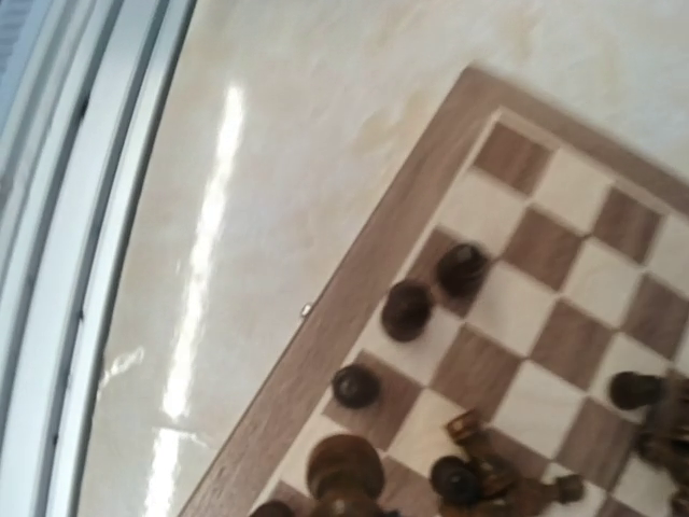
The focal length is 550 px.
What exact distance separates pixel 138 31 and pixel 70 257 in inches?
5.21

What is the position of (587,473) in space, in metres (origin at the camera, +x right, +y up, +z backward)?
(0.100, -0.087, -0.202)

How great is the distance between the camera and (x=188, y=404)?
0.237 metres

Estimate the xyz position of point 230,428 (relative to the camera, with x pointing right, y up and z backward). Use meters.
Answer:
(-0.048, -0.075, -0.235)

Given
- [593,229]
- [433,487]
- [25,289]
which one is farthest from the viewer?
[25,289]

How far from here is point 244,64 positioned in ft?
0.916

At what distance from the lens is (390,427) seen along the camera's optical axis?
0.210 metres

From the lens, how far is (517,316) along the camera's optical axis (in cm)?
21.9

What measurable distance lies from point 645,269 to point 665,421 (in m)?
0.066

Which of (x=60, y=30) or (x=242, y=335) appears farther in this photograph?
(x=60, y=30)

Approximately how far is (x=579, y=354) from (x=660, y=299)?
4.6 centimetres

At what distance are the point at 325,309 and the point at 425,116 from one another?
0.114 metres

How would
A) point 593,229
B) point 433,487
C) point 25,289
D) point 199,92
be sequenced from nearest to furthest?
point 433,487
point 593,229
point 25,289
point 199,92

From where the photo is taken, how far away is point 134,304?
0.249m

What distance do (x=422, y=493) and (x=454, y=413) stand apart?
3.4 cm

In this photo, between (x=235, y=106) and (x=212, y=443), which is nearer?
(x=212, y=443)

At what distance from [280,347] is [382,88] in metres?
0.139

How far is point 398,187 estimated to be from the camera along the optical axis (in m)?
0.235

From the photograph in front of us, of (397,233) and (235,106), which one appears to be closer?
(397,233)

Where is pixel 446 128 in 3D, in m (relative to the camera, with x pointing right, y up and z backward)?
(0.048, 0.058, -0.241)

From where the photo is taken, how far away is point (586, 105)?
0.270m

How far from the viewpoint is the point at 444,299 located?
0.728 ft

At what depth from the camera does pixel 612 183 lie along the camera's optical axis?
9.15 inches
